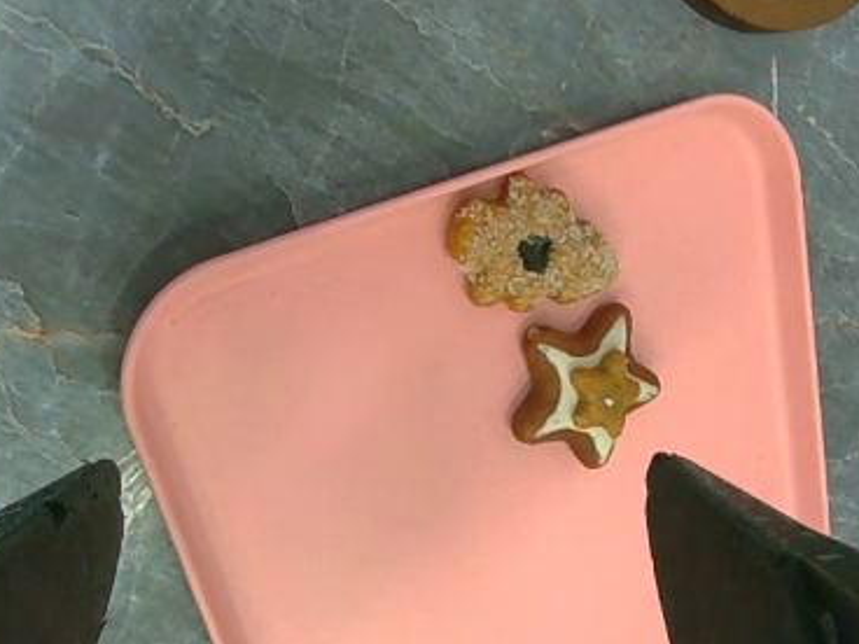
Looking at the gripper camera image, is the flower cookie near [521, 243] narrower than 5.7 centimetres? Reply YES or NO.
YES.
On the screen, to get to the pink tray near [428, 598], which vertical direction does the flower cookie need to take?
Down.
